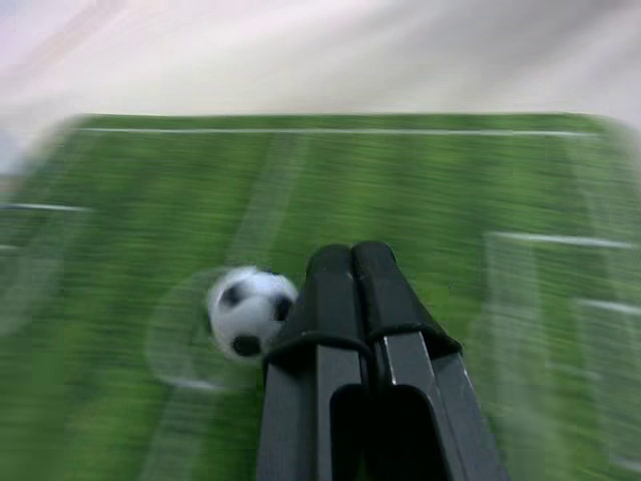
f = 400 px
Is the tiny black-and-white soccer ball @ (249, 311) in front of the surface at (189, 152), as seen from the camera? Yes.
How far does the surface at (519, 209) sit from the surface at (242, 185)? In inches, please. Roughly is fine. About 4 in.
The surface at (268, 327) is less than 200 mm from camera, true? Yes.
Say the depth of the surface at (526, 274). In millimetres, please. About 108 mm.
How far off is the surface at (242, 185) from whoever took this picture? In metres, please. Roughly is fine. About 0.14 m.
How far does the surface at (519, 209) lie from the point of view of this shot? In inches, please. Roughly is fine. About 5 in.
